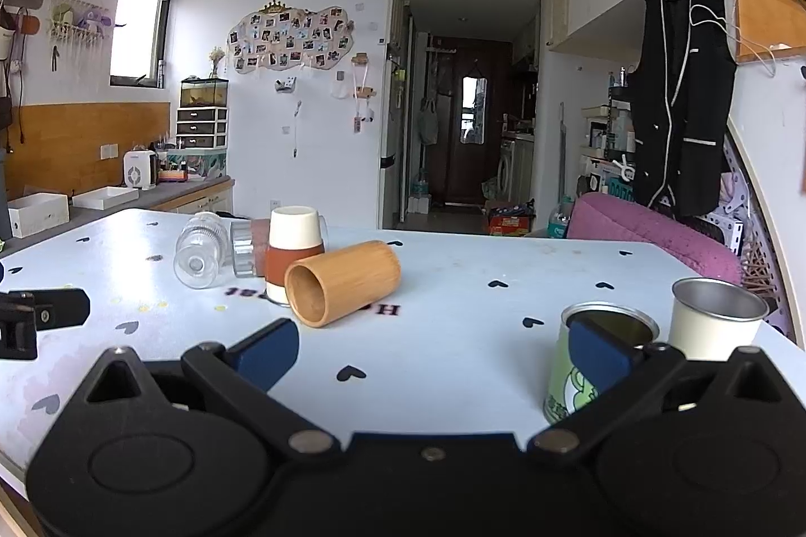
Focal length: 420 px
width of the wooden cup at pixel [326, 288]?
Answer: 64 millimeters.
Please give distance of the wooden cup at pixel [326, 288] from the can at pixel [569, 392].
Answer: 231 millimeters.
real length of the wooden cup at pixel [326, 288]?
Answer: 125 millimeters.
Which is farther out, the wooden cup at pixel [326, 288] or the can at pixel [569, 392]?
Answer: The wooden cup.
